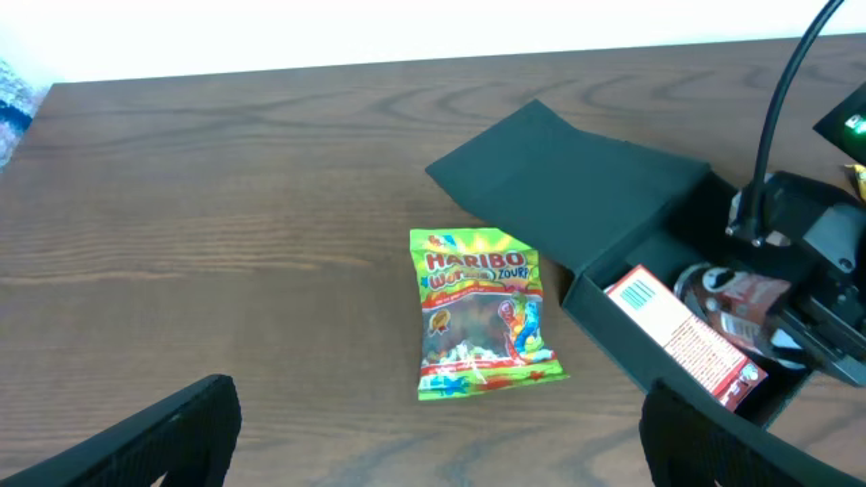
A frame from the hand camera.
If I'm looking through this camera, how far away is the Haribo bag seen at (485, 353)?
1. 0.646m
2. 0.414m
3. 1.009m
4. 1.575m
2
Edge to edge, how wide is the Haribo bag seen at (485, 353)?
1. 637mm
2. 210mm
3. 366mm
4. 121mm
4
